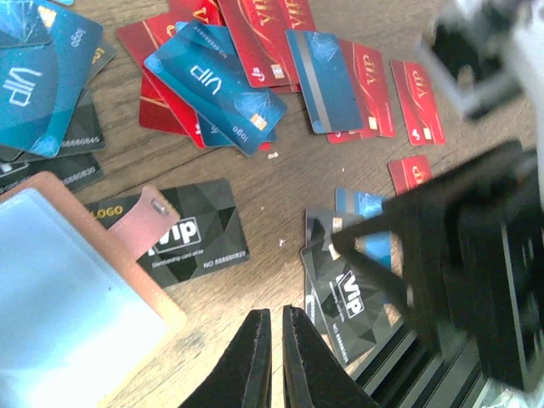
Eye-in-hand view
Q1. If the photo is rotated 180 degrees, on which side of the black VIP card at pixel 206,242 does the black credit card at pixel 80,170 appear, right or left?
A1. right

Q2. Using a camera frame where z increases straight out from the lens, is the z value of the blue card at pixel 195,64 smaller than that of the red VIP card at pixel 420,110?
A2. yes

Q3. For the blue card at pixel 195,64 and the red VIP card at pixel 420,110 to be equally far from the camera by moving only the blue card at pixel 195,64, should the blue card at pixel 195,64 go toward the camera or away from the camera?
A3. away from the camera

Q4. Answer true or false: the black credit card at pixel 80,170 is to the left of the red VIP card at pixel 420,110.
A4. true

Q5. Once the photo is flipped top to bottom, which side of the frame holds the red VIP card at pixel 420,110, left or right?
A5. right

